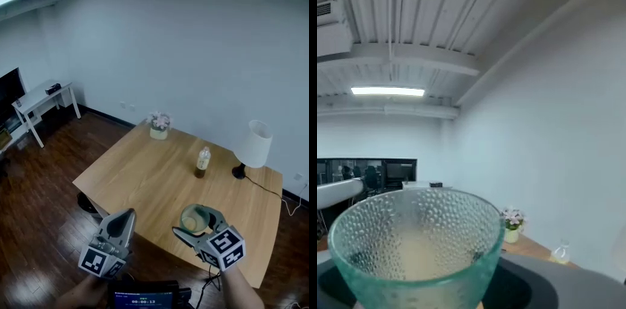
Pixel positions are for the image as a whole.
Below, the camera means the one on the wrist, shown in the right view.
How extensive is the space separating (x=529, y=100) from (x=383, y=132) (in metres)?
3.071

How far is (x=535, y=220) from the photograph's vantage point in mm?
1336

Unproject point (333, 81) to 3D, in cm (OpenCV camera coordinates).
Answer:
(-248.1, -164.8, 166.1)

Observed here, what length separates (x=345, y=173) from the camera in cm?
173.6

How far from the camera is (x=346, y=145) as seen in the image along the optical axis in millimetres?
2383

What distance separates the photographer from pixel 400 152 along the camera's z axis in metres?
3.070

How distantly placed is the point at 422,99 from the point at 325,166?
124.25 inches

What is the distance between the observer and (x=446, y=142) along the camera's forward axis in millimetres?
3308

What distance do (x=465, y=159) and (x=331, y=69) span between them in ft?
9.844

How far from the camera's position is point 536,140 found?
1.443 metres

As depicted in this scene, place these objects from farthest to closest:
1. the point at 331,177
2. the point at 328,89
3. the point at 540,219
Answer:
the point at 331,177 → the point at 328,89 → the point at 540,219

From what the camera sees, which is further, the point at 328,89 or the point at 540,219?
the point at 328,89

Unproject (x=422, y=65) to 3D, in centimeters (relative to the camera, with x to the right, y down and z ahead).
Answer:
(-59.9, -130.3, 174.7)

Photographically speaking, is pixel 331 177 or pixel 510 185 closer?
pixel 510 185

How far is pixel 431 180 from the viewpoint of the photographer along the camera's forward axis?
11.128 feet

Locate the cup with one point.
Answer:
(418, 259)

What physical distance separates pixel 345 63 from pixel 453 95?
2.288m

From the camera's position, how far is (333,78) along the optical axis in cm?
157.9
